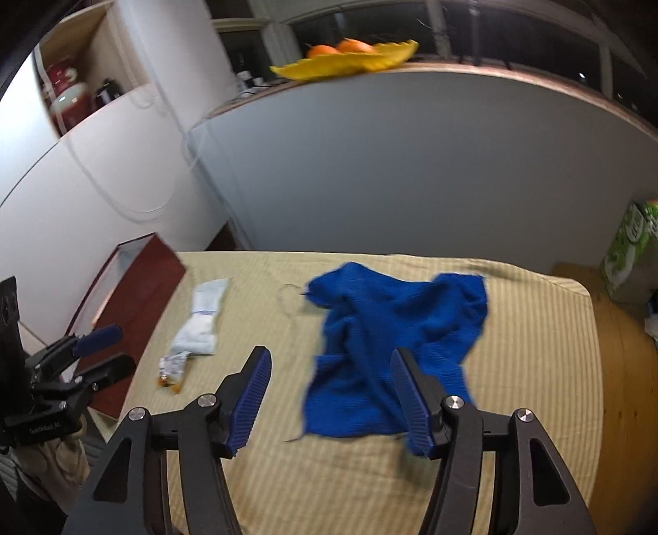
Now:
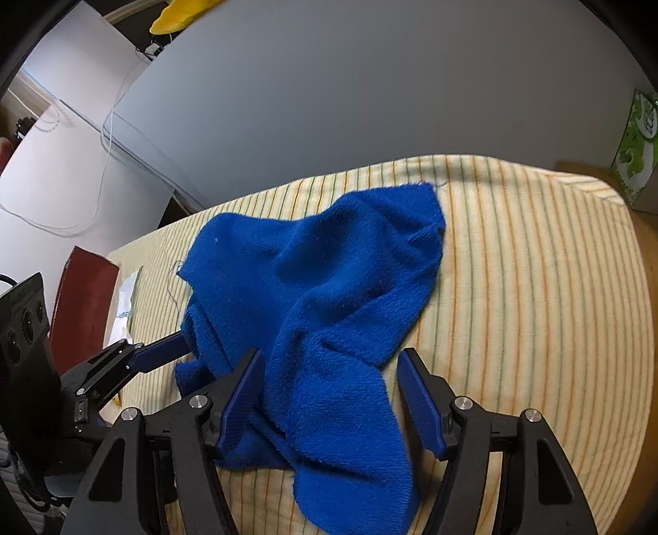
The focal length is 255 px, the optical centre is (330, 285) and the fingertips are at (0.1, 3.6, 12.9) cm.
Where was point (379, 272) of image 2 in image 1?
[458, 318]
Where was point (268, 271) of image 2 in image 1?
[387, 307]
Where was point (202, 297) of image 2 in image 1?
[362, 312]
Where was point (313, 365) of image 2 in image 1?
[428, 359]
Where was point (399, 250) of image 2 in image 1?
[466, 309]
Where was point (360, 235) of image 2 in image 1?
[450, 297]
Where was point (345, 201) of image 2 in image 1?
[444, 278]
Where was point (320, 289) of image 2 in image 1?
[428, 322]
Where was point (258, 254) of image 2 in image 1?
[382, 296]
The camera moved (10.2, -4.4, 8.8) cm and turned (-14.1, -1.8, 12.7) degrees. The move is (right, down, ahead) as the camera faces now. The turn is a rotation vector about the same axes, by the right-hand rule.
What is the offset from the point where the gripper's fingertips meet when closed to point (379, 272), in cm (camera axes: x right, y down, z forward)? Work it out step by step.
Match in image 1: (458, 318)
Lens distortion: too large to triangulate
Estimated depth ≈ 12.3 cm
Right of the camera = (x − centre x) × depth / focal length = (379 − 330) × 12.3 / 255 = 2.4 cm
Down from the camera = (y − centre y) × depth / focal length = (272 − 285) × 12.3 / 255 = -0.6 cm
Offset = (right, down, depth) − fingertips = (2.4, -0.6, 12.3) − (0.1, 3.6, 12.9) = (2.3, -4.2, -0.6) cm
Between the fingers? no
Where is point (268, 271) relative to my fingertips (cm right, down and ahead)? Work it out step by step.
Match in image 1: (387, 307)
Lens distortion: small
With the camera's turn undone = (387, 307) rotated by (14.1, 1.8, -12.7) degrees = (393, 230)
Disparity in x = 393 − 268 = 125 px
Pixels from centre = 393 − 330 = 63 px
Depth = (focal length × move right − pixels from centre × move ahead) / disparity = (255 × 10.2 − 63 × 8.8) / 125 = (2601 − 554.4) / 125 = 2046.6 / 125 = 16.4 cm
Right of the camera = (x − centre x) × depth / focal length = (268 − 330) × 16.4 / 255 = -4.0 cm
Down from the camera = (y − centre y) × depth / focal length = (271 − 285) × 16.4 / 255 = -0.9 cm
Offset = (right, down, depth) − fingertips = (-4.0, -0.9, 16.4) − (0.1, 3.6, 12.9) = (-4.1, -4.5, 3.5) cm
Between the fingers? no
